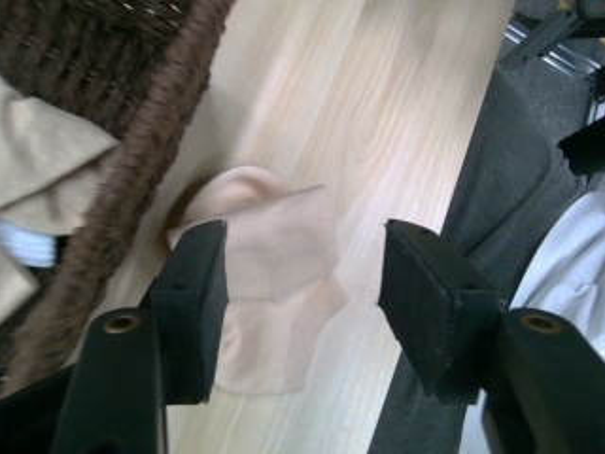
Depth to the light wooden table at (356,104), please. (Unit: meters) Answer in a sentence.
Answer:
In this image, the depth of the light wooden table at (356,104) is roughly 0.270 m.
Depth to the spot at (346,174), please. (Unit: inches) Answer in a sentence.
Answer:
From the lens, the spot at (346,174) is about 10.3 in away.
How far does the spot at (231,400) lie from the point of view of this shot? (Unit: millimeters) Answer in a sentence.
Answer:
The camera sees the spot at (231,400) at a depth of 221 mm.
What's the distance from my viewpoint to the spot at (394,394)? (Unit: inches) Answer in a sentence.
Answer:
The camera sees the spot at (394,394) at a depth of 12.9 in.
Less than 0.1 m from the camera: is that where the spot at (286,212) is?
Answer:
no
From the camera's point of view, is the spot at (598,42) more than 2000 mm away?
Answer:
no
